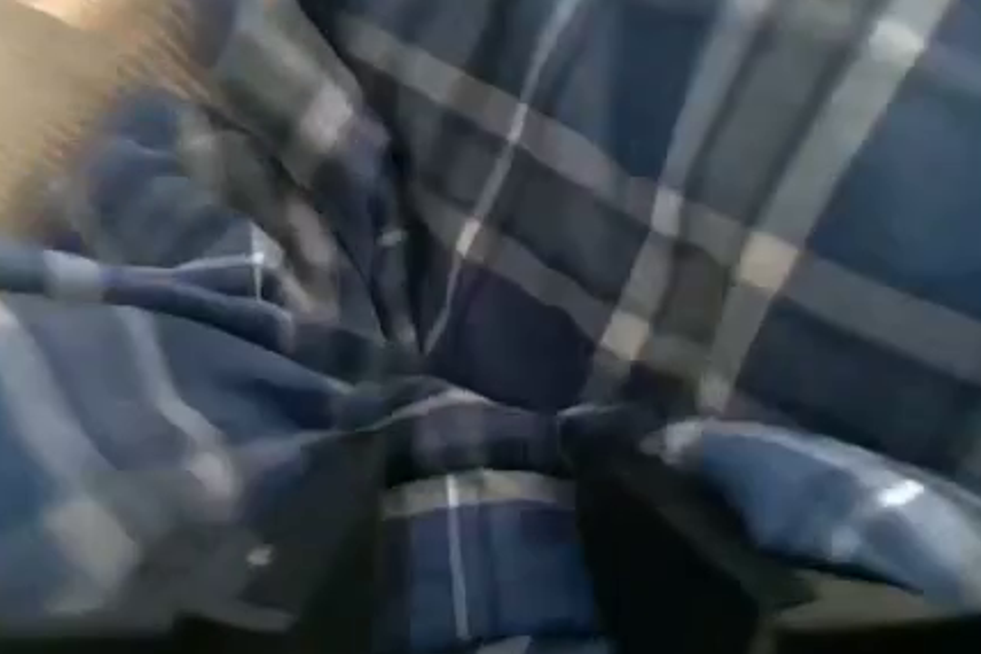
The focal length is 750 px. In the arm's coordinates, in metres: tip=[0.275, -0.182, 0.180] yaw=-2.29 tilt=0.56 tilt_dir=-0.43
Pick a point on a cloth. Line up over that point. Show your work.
Cloth: pixel (885, 347)
Where the gripper would land: (493, 461)
Error right in the picture ≈ 0.054 m
Error up in the picture ≈ 0.016 m
Picture right, in the arm's axes = (cos(yaw), sin(yaw)) = (cos(-2.29), sin(-2.29)) = (-0.659, -0.752)
Picture up, in the arm's axes = (-sin(yaw), cos(yaw)) = (0.752, -0.659)
Move = error right × picture right + error up × picture up = 0.054 × (-0.659, -0.752) + 0.016 × (0.752, -0.659) = (-0.024, -0.051) m
New position = tip + move = (0.275, -0.182) + (-0.024, -0.051) = (0.251, -0.233) m
Length of the move = √((-0.024)² + (-0.051)²) = 0.056 m
Lined up before the move (within 0.02 m)? 0.056 ≥ 0.02, so no
